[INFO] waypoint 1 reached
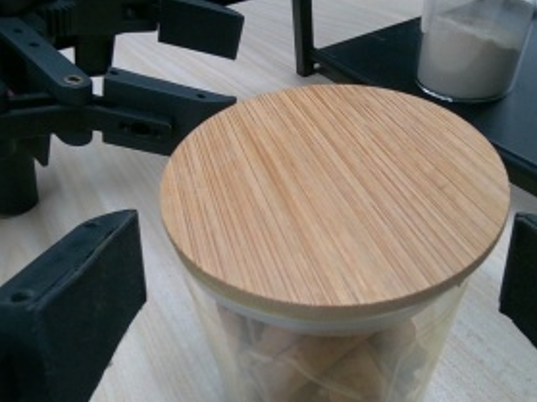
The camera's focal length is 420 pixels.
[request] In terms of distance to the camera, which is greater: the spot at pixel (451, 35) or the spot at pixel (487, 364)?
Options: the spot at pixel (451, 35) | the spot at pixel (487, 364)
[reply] the spot at pixel (451, 35)
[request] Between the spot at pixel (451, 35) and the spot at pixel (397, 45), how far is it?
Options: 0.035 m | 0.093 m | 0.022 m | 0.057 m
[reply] 0.093 m
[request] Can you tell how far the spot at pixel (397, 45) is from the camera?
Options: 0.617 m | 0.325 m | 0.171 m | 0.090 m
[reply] 0.325 m
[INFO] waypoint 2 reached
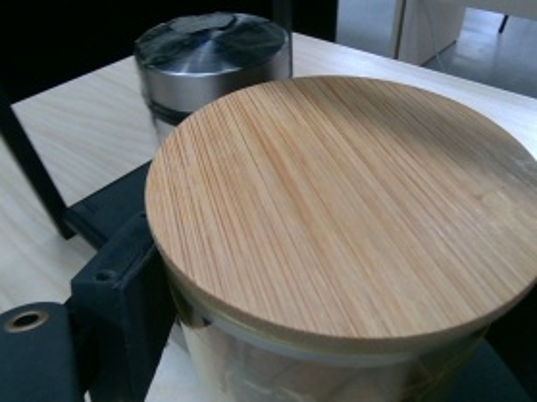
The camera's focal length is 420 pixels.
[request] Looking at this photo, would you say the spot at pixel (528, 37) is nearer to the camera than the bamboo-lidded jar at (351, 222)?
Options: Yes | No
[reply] No
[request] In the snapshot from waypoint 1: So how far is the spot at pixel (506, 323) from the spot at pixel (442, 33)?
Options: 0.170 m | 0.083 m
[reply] 0.170 m
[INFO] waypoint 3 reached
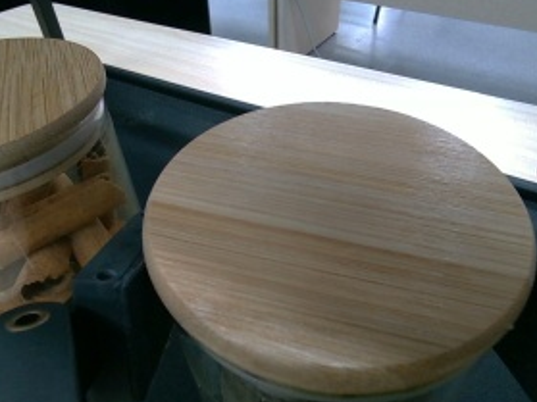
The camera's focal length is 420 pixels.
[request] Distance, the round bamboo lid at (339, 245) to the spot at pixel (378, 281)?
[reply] 0.009 m
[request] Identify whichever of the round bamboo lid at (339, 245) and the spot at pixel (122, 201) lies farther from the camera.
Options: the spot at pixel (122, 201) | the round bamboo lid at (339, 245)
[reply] the spot at pixel (122, 201)
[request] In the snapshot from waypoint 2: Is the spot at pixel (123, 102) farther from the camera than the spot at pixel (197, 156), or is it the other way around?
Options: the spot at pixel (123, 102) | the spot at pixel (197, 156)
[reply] the spot at pixel (123, 102)
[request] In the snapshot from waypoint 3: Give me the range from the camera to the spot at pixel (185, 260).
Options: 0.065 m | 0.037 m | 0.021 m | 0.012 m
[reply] 0.065 m
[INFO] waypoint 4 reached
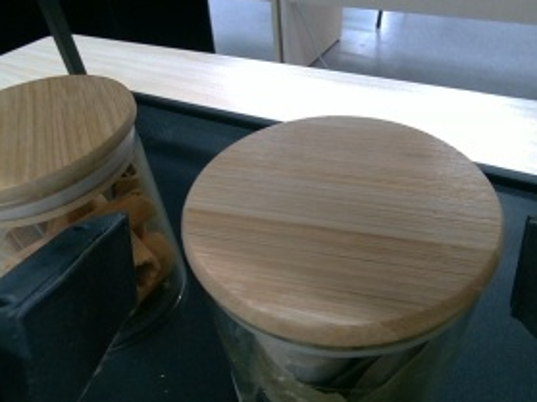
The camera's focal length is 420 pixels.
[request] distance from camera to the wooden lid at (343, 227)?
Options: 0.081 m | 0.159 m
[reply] 0.081 m
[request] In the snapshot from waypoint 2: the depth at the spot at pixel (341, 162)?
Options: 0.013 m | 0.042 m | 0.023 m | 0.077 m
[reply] 0.077 m
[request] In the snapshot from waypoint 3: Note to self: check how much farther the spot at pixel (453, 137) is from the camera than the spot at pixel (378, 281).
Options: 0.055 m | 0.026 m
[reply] 0.026 m
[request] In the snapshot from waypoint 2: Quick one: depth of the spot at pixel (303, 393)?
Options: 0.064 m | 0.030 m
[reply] 0.064 m
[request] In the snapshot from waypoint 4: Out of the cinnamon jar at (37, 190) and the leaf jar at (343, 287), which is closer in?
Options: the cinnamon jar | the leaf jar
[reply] the leaf jar
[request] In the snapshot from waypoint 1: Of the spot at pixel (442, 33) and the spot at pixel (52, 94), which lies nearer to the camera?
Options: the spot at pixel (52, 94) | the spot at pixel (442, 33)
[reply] the spot at pixel (52, 94)
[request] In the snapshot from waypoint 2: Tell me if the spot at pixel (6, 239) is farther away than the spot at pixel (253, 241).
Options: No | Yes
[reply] Yes
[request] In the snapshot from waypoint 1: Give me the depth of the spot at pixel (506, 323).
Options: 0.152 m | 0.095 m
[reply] 0.152 m
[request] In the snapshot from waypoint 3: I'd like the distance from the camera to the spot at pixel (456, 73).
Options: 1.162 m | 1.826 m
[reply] 1.826 m
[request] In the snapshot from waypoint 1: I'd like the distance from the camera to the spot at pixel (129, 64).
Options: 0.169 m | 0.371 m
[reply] 0.371 m
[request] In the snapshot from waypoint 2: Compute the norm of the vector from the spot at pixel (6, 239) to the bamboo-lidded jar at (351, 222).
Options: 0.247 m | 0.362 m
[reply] 0.247 m
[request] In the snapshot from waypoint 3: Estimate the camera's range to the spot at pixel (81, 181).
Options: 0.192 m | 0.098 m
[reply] 0.098 m
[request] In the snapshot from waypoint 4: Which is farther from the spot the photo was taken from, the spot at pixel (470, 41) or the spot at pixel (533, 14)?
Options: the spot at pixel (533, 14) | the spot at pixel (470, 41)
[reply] the spot at pixel (470, 41)
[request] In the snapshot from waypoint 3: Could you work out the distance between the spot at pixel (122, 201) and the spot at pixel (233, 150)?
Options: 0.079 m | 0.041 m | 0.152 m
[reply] 0.041 m
